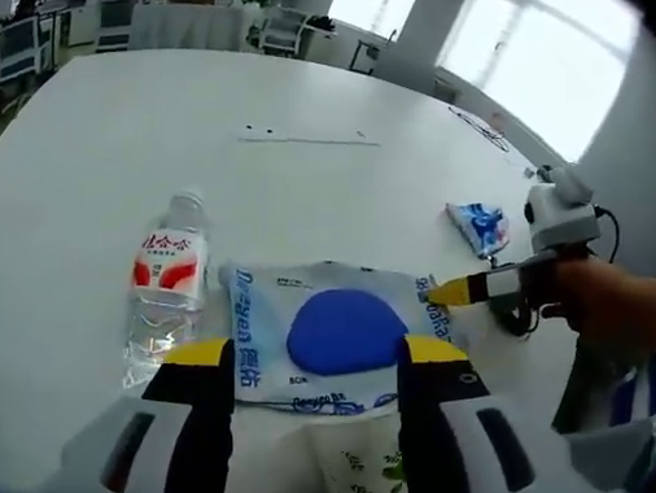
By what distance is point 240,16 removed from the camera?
28.24 inches

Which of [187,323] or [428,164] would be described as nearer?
[187,323]

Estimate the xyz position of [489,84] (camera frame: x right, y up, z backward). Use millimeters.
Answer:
(1541, 1451, -1889)

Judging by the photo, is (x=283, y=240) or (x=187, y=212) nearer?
(x=187, y=212)

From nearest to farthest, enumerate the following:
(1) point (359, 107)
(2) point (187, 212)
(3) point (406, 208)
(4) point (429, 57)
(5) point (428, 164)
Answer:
1. (2) point (187, 212)
2. (3) point (406, 208)
3. (5) point (428, 164)
4. (1) point (359, 107)
5. (4) point (429, 57)

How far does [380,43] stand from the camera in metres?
2.671

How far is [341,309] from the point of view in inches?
8.96

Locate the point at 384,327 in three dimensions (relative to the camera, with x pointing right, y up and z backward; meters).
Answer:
(0.049, -0.071, -0.228)

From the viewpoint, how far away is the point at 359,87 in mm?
801

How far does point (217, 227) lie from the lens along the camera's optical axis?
249 mm

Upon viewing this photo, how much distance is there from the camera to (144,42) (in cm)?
56.7

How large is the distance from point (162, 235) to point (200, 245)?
0.091 feet

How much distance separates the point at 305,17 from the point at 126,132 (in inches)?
124.43

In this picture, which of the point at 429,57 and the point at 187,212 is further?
the point at 429,57

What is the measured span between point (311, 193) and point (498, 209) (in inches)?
14.03

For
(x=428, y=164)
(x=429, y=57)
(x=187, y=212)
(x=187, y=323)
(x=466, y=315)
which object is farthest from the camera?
(x=429, y=57)

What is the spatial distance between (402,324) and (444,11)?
10.489ft

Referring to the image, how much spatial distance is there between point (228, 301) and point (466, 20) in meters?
3.146

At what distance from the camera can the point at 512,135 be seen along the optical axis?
72.09 inches

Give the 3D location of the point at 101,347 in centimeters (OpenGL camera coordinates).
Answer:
(-16.2, -7.9, -13.8)

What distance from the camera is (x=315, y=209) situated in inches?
12.45

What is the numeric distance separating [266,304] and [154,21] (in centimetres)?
101.2

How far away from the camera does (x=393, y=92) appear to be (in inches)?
37.23
